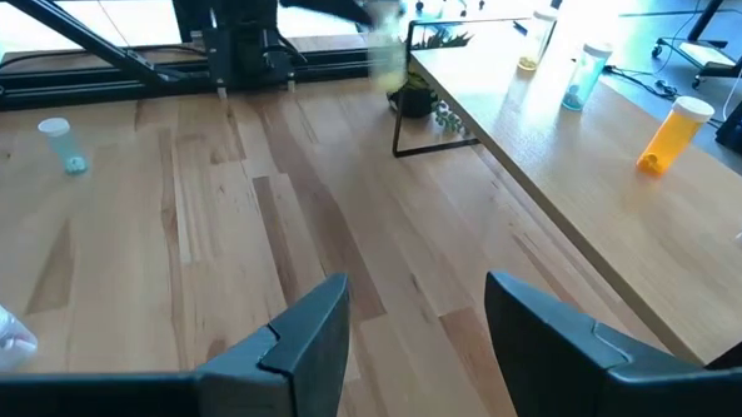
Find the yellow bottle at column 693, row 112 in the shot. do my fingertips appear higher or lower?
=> In the shot, the fingertips appear lower than the yellow bottle at column 693, row 112.
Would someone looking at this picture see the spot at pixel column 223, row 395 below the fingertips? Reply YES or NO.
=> YES.
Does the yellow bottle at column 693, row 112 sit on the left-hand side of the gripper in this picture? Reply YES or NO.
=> NO
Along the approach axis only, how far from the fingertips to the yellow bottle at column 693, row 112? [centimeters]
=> The yellow bottle at column 693, row 112: 21.0 centimeters.
